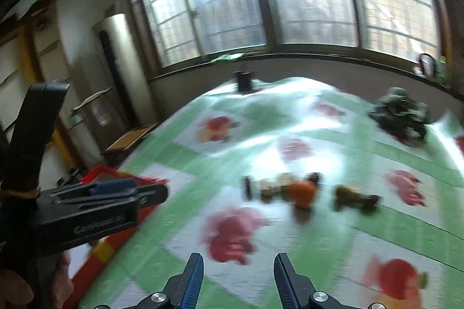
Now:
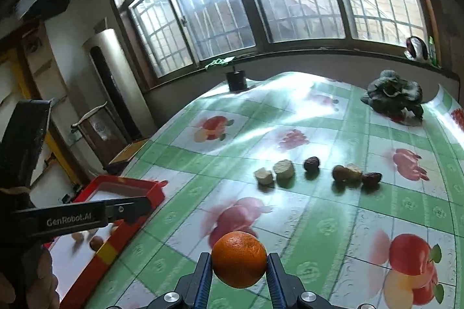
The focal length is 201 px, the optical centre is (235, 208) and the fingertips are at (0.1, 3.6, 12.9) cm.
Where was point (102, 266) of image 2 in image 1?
[98, 264]
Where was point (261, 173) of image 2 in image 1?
[265, 184]
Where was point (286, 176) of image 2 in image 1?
[288, 189]
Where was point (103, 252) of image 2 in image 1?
[100, 250]
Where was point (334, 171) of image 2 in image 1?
[335, 189]
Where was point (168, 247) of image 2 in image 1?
[166, 251]
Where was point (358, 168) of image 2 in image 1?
[358, 189]
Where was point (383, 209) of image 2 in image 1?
[378, 232]
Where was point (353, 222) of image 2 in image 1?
[349, 243]
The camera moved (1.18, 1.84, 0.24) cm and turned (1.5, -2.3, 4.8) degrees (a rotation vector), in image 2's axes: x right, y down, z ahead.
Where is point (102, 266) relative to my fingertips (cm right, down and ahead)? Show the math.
In image 1: (98, 264)
Lens distortion: too large to triangulate
Depth ≈ 22.9 cm
Right of the camera ≈ -18.8 cm
Down from the camera ≈ 8.1 cm
Offset = (right, down, depth) − fingertips = (-18.8, 8.1, 22.9) − (0.1, 3.6, 12.9) = (-18.9, 4.5, 10.0) cm
Between the fingers? no
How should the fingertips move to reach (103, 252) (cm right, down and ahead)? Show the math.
In image 1: (100, 250)
Lens distortion: too large to triangulate
Depth ≈ 22.9 cm
Right of the camera ≈ -18.3 cm
Down from the camera ≈ 6.0 cm
Offset = (right, down, depth) − fingertips = (-18.3, 6.0, 22.9) − (0.1, 3.6, 12.9) = (-18.4, 2.4, 10.0) cm
Between the fingers? no
